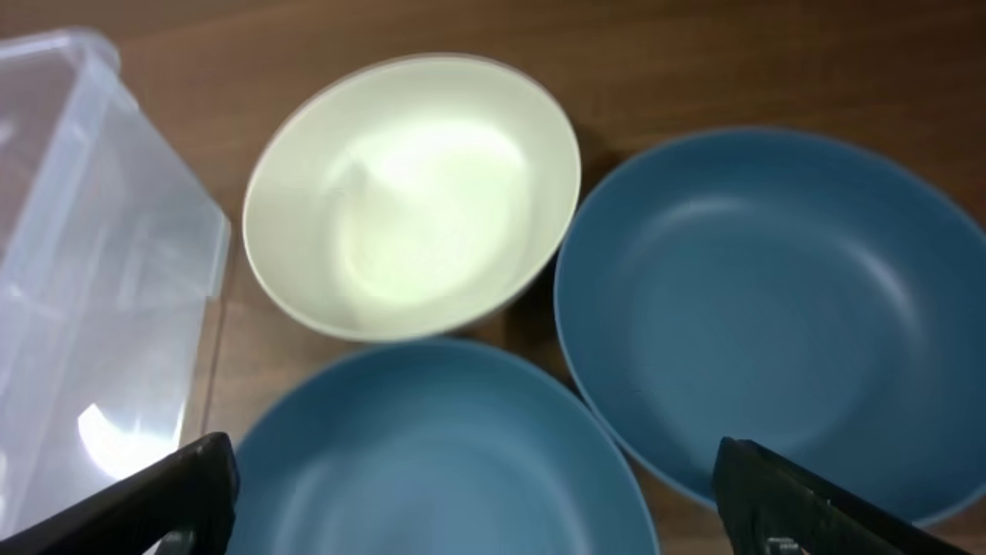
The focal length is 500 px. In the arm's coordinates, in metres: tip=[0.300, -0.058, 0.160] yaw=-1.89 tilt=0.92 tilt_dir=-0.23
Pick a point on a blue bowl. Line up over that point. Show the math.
Blue bowl: at (772, 279)
Spot straight below the gripper: (530, 509)
Offset right in the image ~ 0.141 m
Offset up in the image ~ 0.118 m
Image right, in the arm's axes = (cos(yaw), sin(yaw)) = (cos(-1.89), sin(-1.89)) = (-0.314, -0.949)
Image up, in the arm's axes = (-sin(yaw), cos(yaw)) = (0.949, -0.314)
Move = offset right * image right + offset up * image up = 0.141 * (-0.314, -0.949) + 0.118 * (0.949, -0.314) = (0.068, -0.171) m
Goal = tip + move = (0.300, -0.058) + (0.068, -0.171) = (0.368, -0.229) m
Length of the move = sqrt(0.068**2 + (-0.171)**2) = 0.184 m
Lined up before moving (within 0.02 m)? 0.184 >= 0.02, so no
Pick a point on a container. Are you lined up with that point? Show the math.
Container: at (114, 225)
Spot straight below the gripper: (530, 509)
Offset right in the image ~ -0.194 m
Offset up in the image ~ 0.119 m
Image right, in the arm's axes = (cos(yaw), sin(yaw)) = (cos(-1.89), sin(-1.89)) = (-0.314, -0.949)
Image up, in the arm's axes = (-sin(yaw), cos(yaw)) = (0.949, -0.314)
Move = offset right * image right + offset up * image up = -0.194 * (-0.314, -0.949) + 0.119 * (0.949, -0.314) = (0.174, 0.147) m
Goal = tip + move = (0.300, -0.058) + (0.174, 0.147) = (0.474, 0.089) m
Length of the move = sqrt(0.174**2 + 0.147**2) = 0.228 m
Lined up (within 0.02 m)? 0.228 >= 0.02, so no
